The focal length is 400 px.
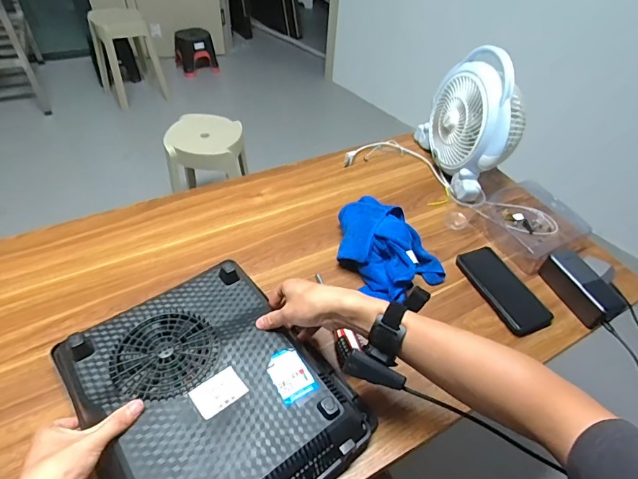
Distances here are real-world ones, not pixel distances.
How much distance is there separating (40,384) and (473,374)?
53.5cm

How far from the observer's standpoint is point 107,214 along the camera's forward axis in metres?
0.745

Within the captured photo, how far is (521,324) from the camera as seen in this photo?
2.035 ft

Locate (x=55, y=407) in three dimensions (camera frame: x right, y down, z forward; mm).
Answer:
(-330, 211, 517)

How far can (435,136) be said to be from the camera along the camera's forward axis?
2.986ft

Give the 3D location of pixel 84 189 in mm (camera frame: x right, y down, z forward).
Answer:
(-1430, -307, 2517)

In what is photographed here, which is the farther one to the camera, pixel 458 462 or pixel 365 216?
pixel 458 462

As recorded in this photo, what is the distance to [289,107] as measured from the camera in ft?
8.070

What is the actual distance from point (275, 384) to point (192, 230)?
0.366m

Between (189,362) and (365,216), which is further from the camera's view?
(365,216)

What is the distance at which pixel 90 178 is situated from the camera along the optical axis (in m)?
2.519

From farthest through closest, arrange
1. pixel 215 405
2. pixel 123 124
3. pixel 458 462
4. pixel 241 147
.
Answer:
1. pixel 123 124
2. pixel 241 147
3. pixel 458 462
4. pixel 215 405

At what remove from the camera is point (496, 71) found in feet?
2.500

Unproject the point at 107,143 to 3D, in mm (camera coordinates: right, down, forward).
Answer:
(-1284, -585, 2493)

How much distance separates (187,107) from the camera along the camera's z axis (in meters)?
2.482

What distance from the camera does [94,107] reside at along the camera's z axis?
2473 millimetres

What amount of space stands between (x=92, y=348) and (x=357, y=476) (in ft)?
1.178

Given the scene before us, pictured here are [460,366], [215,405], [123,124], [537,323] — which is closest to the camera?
[460,366]

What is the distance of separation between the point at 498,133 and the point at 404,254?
322 millimetres

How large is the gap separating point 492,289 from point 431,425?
26.4cm

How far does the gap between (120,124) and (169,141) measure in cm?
132.9

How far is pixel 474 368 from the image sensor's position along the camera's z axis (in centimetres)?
40.4

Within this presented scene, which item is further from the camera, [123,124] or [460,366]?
[123,124]
